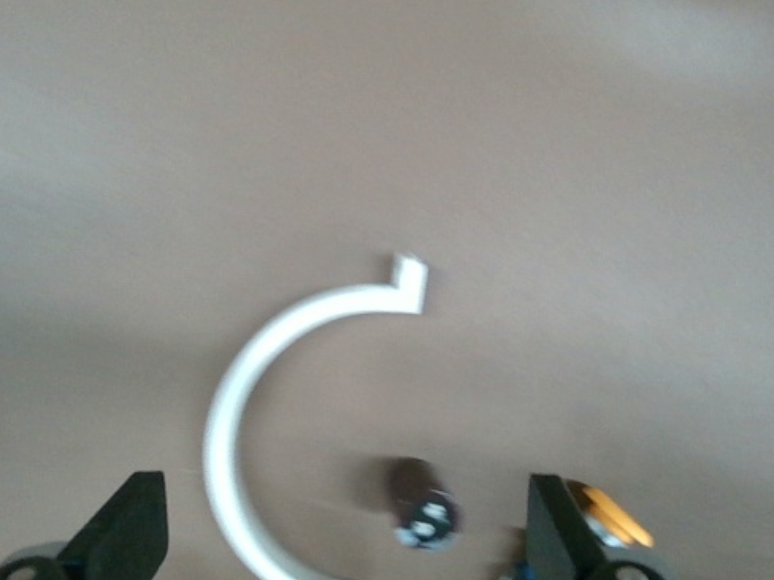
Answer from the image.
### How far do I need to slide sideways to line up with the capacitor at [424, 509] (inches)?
About 1 inch right.

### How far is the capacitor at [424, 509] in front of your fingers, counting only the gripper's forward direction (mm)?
113 millimeters ahead.

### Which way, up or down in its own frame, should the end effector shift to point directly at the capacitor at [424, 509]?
Move the gripper down.

